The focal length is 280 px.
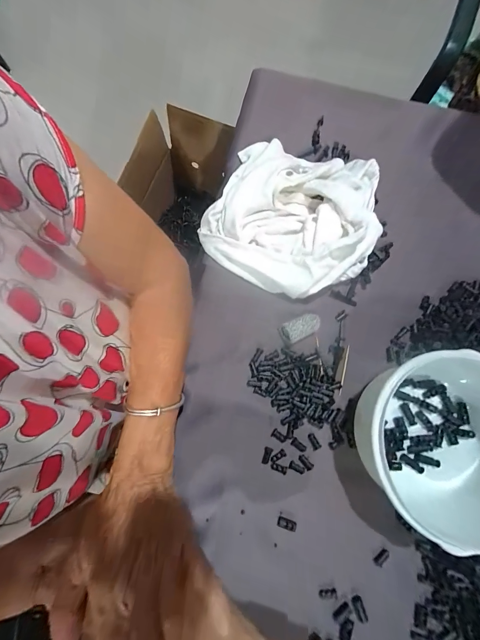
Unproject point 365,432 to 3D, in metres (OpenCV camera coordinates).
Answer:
(0.139, 0.124, 0.309)

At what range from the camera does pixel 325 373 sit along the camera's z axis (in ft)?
1.062

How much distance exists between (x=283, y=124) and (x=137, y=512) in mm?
578

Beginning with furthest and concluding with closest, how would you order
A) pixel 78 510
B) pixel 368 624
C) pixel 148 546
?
pixel 368 624 > pixel 78 510 > pixel 148 546

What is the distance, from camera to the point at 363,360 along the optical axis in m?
0.330

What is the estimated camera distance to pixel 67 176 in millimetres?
170

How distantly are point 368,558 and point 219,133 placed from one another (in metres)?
0.816

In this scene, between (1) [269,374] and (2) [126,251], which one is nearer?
(2) [126,251]

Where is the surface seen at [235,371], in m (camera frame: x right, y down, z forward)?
(-0.005, 0.059, 0.320)

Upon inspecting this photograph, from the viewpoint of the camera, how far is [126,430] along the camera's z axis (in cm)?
24.2

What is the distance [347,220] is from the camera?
0.312 m

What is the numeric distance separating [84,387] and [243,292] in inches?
7.60

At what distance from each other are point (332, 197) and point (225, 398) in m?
0.253

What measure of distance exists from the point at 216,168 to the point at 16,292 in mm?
732

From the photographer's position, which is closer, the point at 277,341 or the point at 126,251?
the point at 126,251

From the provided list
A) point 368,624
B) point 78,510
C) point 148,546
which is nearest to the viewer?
point 148,546

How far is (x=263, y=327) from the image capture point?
329 millimetres

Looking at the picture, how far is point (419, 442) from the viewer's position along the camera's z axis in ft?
1.008

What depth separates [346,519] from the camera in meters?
0.295

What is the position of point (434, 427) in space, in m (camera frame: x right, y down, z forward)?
(0.215, 0.120, 0.310)

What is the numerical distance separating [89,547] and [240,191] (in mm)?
361

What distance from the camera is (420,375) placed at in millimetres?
322

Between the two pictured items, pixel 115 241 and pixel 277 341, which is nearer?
pixel 115 241
